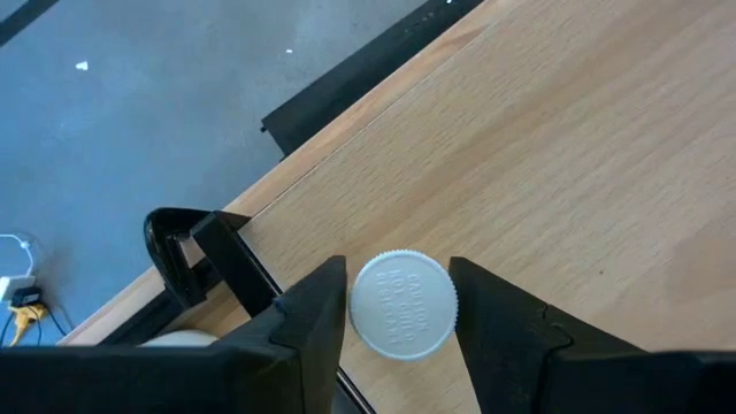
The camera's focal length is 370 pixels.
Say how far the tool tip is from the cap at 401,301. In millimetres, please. 21
